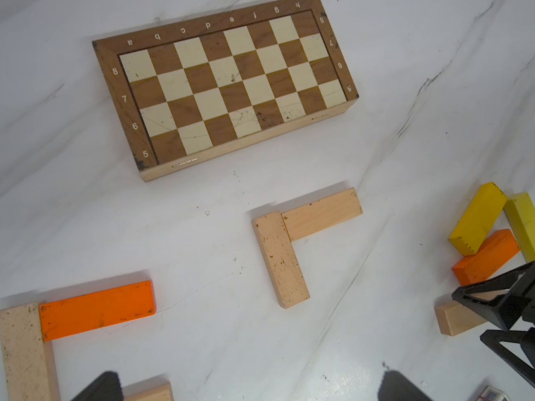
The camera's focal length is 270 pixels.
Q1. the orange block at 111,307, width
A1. 2.8 cm

